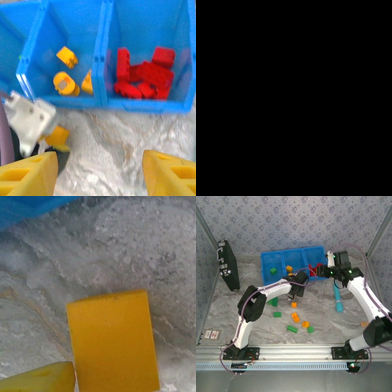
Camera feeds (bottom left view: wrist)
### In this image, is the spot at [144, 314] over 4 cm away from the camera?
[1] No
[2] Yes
[2]

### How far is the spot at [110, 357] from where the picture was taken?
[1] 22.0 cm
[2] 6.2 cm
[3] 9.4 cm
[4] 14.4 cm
[3]

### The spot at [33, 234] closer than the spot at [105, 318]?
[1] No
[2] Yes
[1]

